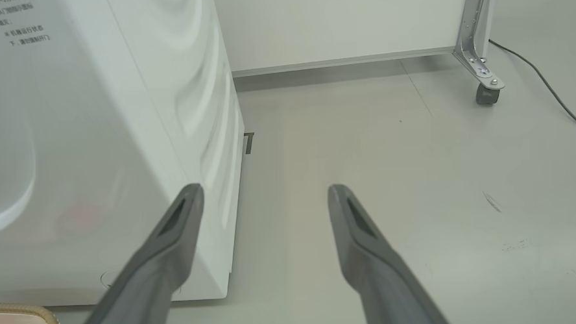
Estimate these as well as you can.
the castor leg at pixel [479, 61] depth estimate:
84.2 centimeters.
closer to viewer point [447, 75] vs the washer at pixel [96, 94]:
The washer at pixel [96, 94].
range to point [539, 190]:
61.0 centimeters.
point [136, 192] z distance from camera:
29.1 centimeters.
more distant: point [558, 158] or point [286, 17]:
Point [286, 17].
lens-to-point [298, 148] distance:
75.4 centimeters.
